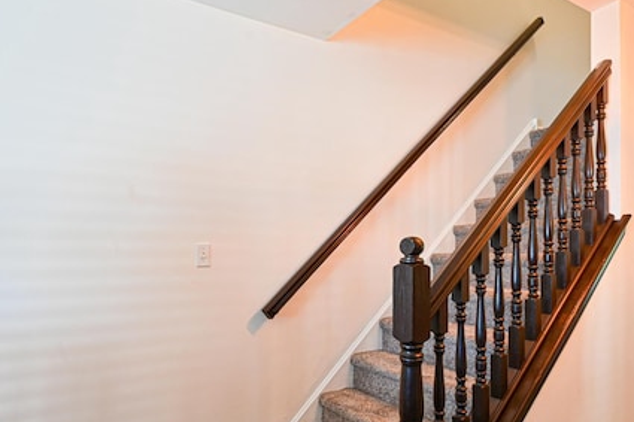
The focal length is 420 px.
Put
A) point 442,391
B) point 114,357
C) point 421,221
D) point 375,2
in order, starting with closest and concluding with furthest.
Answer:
point 442,391 → point 114,357 → point 375,2 → point 421,221

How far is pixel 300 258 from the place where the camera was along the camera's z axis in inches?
83.5

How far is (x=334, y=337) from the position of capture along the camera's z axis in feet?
7.31

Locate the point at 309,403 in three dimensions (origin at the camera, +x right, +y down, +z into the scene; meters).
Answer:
(-0.04, 0.99, 2.08)

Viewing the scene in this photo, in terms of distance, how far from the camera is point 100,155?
166cm

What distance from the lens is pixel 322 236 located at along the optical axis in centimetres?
221

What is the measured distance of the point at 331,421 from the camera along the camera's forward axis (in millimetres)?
2033

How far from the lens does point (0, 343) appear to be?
1.42 meters

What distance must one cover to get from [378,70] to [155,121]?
4.32ft

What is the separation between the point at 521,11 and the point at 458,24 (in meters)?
0.77

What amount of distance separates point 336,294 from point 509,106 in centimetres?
204

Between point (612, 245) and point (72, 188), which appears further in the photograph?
point (612, 245)

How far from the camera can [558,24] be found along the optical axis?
3692mm

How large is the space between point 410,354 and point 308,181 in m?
1.14

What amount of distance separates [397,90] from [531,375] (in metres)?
1.69

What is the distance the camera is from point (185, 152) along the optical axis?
6.05ft

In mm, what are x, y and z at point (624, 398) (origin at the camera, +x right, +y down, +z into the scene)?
(1362, 844, 1918)

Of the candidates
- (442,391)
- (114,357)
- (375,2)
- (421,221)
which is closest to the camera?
(442,391)

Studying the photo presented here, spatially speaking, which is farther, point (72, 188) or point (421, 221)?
point (421, 221)

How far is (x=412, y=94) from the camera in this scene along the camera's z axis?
8.73 ft

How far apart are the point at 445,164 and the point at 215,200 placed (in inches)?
64.1

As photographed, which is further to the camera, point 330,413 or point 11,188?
point 330,413

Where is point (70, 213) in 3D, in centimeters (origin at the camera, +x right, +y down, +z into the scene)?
(-95, 1, 158)
